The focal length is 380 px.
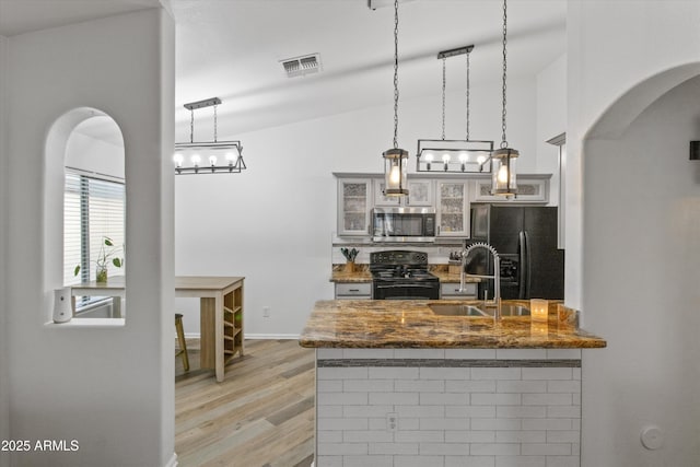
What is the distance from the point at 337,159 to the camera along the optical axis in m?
4.84

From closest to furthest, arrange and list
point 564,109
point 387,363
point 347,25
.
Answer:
point 387,363, point 347,25, point 564,109

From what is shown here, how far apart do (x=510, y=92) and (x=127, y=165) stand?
464 cm

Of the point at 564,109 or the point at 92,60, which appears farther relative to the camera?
the point at 564,109

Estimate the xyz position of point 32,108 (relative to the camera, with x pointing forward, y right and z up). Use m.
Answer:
(2.08, -1.75, 0.69)

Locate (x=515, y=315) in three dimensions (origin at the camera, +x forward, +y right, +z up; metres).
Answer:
(2.66, 1.17, -0.58)

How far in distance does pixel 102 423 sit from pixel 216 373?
4.93ft

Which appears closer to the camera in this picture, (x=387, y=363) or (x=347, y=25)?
(x=387, y=363)

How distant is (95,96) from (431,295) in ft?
11.4

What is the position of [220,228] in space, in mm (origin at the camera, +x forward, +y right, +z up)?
(4809, -1652, 70)

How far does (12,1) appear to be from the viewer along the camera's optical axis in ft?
5.97

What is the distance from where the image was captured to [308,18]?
2.34 metres

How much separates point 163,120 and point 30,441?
6.32 feet

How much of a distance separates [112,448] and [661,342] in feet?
10.1

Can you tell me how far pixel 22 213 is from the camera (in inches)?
82.5

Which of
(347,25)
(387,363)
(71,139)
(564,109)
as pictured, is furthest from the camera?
(564,109)

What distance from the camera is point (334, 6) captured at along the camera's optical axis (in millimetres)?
2277

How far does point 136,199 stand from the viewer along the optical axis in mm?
2039

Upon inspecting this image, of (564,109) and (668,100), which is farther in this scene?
(564,109)

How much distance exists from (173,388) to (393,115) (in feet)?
12.8

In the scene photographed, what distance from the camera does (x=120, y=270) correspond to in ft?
14.0

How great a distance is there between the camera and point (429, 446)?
6.46 feet

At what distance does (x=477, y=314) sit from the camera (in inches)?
102
